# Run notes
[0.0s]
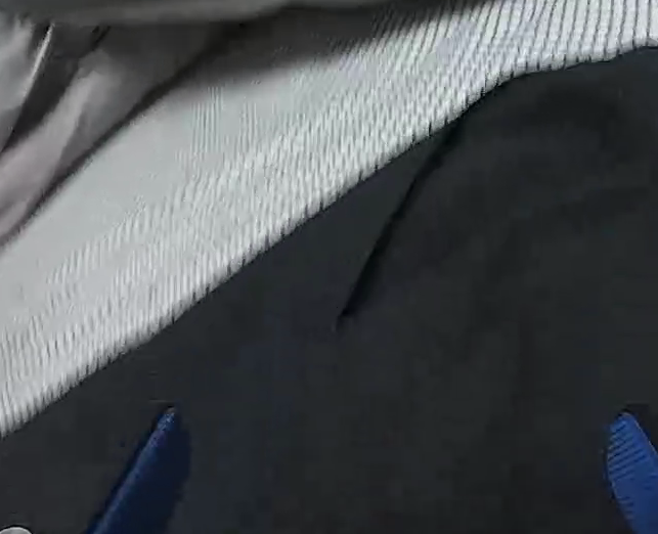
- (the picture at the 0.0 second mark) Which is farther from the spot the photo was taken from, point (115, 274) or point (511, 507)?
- Point (115, 274).
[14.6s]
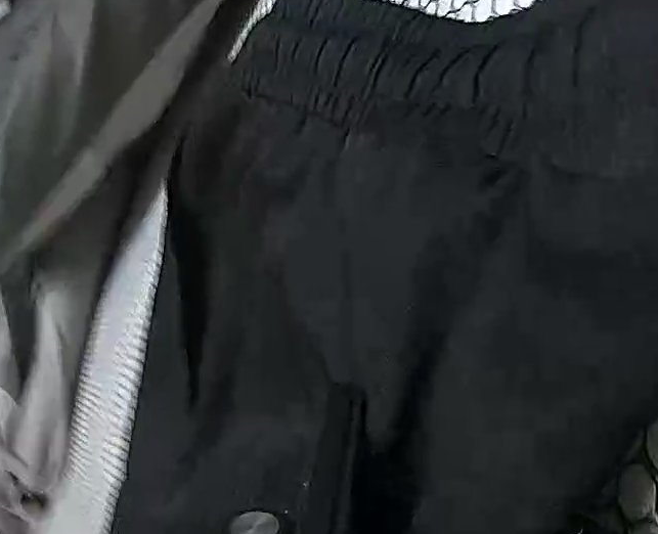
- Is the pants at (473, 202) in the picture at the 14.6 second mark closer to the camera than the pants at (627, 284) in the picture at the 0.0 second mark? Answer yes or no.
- Yes.
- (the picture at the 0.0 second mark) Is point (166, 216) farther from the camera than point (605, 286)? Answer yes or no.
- Yes.
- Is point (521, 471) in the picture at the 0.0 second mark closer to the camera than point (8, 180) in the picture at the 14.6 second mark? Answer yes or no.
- Yes.
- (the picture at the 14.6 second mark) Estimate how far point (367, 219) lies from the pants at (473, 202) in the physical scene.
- 33 mm.
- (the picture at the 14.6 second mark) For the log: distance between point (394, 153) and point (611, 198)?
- 69 mm.
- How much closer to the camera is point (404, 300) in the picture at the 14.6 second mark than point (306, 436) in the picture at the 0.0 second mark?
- 106 mm.
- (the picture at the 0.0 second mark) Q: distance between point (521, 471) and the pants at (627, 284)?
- 75 mm.
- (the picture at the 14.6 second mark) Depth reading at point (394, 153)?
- 163 mm.
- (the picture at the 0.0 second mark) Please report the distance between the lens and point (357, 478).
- 225 mm.
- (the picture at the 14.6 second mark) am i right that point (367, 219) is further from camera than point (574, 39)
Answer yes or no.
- Yes.
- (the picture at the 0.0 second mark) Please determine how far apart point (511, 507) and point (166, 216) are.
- 362 mm.
